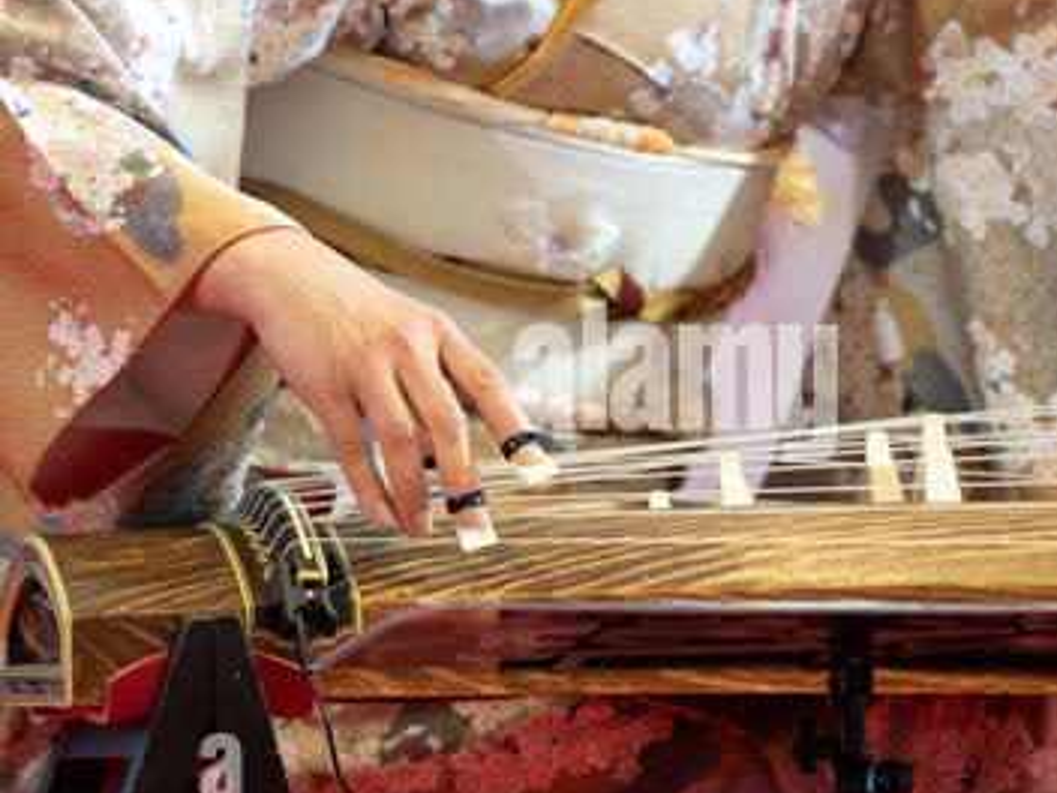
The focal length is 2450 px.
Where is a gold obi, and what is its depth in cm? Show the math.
Pixel: (502, 202)
Opposite edges: (250, 136), (749, 268)
Span in pixels = sqrt((749 - 250)**2 + (268 - 136)**2) = 516 px
Actual span ~ 33.0 cm
Distance from the camera = focal length * actual span / span in pixels = 2450 * 33.0 / 516 = 156.7 cm
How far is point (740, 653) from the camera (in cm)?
119.8
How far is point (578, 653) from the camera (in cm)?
119.1
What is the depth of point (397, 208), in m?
1.56
